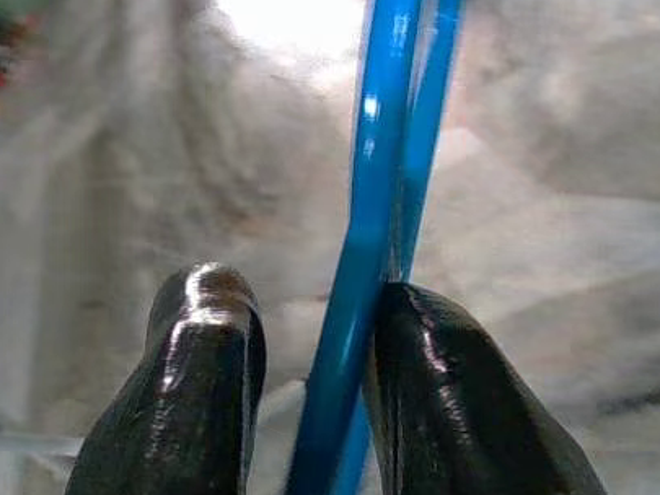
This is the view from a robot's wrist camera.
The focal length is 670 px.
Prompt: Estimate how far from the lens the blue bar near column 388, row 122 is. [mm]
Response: 89 mm

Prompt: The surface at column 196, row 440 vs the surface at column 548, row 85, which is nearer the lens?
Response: the surface at column 196, row 440

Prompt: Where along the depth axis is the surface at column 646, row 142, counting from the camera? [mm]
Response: 908 mm

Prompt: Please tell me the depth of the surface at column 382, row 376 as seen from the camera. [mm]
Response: 82 mm

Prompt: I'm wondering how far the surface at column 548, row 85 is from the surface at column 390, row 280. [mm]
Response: 1009 mm

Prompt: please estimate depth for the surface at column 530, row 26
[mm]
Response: 1091 mm

